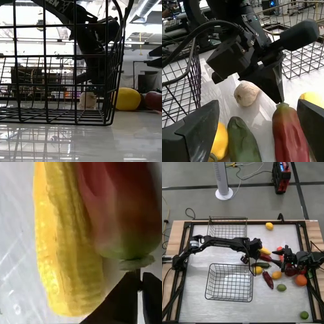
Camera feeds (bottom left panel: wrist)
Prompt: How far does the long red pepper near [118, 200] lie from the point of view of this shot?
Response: 10.5 centimetres

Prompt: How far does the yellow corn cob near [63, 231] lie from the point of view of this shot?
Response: 12.8 centimetres

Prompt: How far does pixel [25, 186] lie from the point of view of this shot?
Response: 19.0 centimetres

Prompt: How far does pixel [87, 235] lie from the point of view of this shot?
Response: 12.9 centimetres

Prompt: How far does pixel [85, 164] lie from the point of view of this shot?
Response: 11.9 centimetres

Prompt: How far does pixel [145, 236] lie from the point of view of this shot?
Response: 10.3 centimetres

